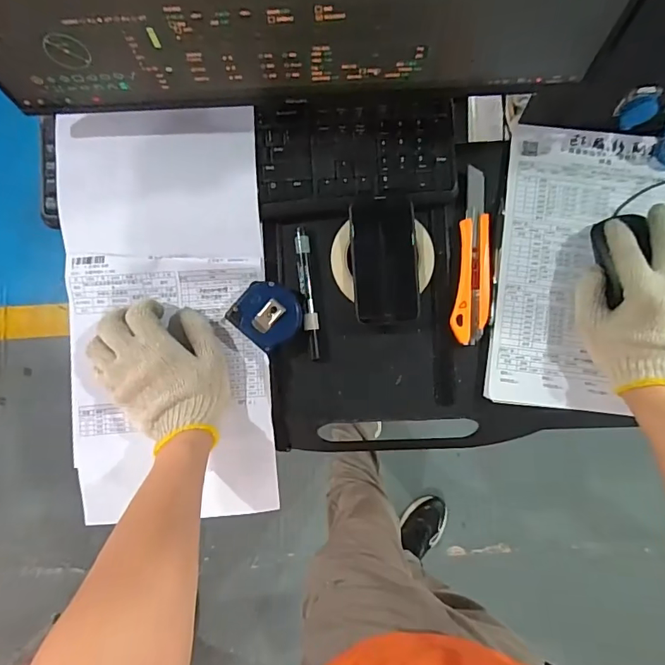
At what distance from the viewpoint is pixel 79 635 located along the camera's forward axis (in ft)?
0.843

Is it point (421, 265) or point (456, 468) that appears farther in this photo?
point (456, 468)

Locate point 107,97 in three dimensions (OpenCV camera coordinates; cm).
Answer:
(-21.2, -22.1, 44.9)

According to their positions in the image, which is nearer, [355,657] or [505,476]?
[355,657]

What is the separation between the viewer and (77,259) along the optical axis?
508 mm

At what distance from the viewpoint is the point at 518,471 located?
140.1 cm

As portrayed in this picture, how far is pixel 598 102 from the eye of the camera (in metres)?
0.469

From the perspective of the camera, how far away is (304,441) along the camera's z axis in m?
0.530

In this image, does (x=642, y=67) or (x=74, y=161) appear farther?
(x=74, y=161)

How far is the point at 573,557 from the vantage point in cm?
126.5

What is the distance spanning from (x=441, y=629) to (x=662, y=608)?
0.849 meters

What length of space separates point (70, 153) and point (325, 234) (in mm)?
280

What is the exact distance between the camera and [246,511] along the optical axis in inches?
20.37

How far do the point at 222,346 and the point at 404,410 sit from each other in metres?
0.208

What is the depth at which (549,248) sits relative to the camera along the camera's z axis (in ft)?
1.672

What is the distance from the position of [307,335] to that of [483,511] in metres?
1.131

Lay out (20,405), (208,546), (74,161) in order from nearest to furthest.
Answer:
(74,161), (208,546), (20,405)

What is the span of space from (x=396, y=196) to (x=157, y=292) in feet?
0.905

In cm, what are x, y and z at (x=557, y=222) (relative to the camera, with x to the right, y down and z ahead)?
(24.1, -11.7, 51.1)

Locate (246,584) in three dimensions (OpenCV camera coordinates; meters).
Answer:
(-0.245, 0.721, 1.370)

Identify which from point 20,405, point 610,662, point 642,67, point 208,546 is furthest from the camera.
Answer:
point 20,405

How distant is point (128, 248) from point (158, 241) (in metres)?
0.034

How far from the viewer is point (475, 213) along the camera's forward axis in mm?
509
